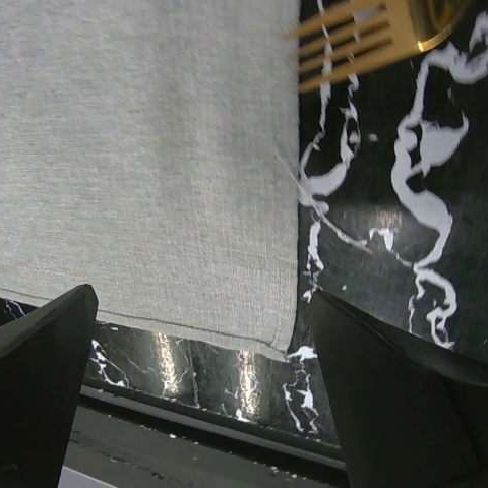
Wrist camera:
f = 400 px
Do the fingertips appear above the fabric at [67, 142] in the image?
No
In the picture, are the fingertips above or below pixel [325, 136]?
Below
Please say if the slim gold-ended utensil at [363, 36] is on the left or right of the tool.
Right
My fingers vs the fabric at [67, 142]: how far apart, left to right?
Left by 7.3 cm
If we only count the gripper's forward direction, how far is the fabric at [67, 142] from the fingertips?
10.5 cm
